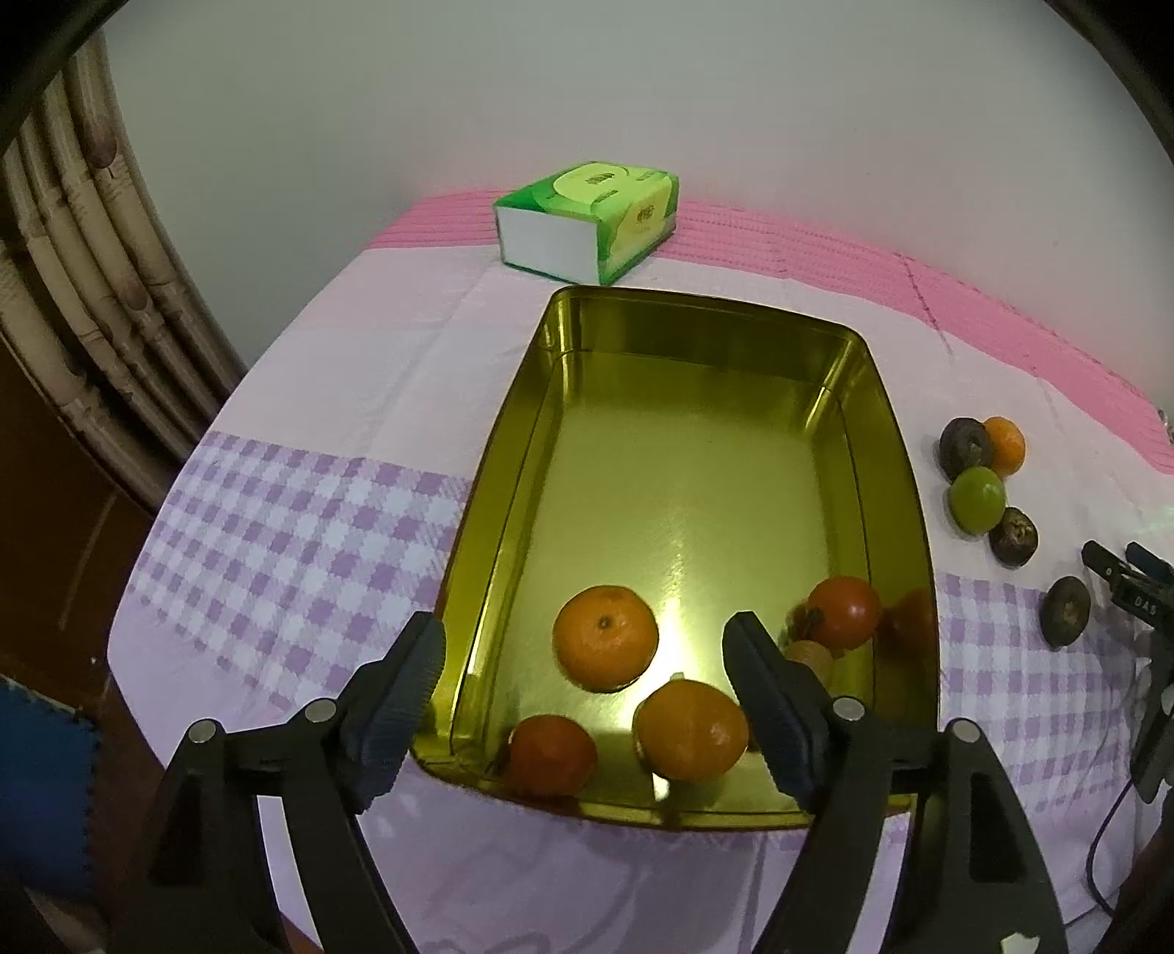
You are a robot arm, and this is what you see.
[request] is the orange thinner than 2.4 cm across
Yes or no?
[reply] no
[request] Find the depth of the orange. In cm, please.
[reply] 15.1 cm
[request] Estimate how far the gold tin at pixel x=907, y=470 lies from the orange at pixel x=606, y=637 in the physical scene. In cm, please.
[reply] 14.3 cm
